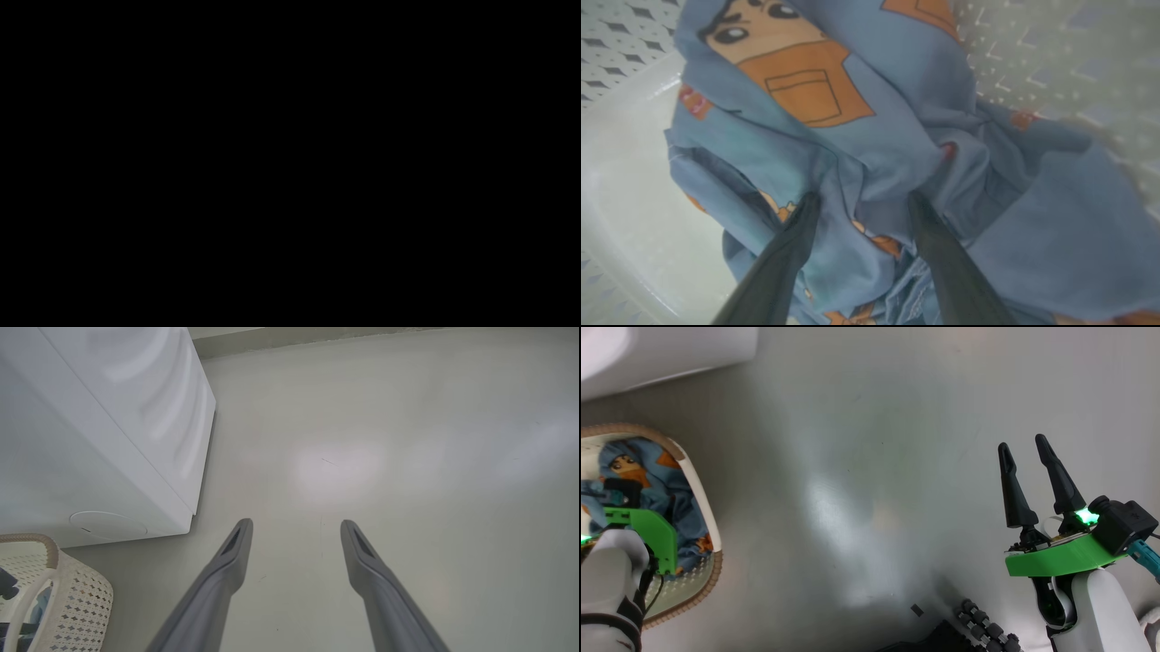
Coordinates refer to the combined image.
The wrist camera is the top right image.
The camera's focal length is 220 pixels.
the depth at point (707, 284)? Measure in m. 0.155 meters or so.
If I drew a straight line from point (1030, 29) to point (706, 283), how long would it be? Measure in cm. My estimate is 25.9 centimeters.
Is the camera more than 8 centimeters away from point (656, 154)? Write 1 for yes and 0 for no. 1
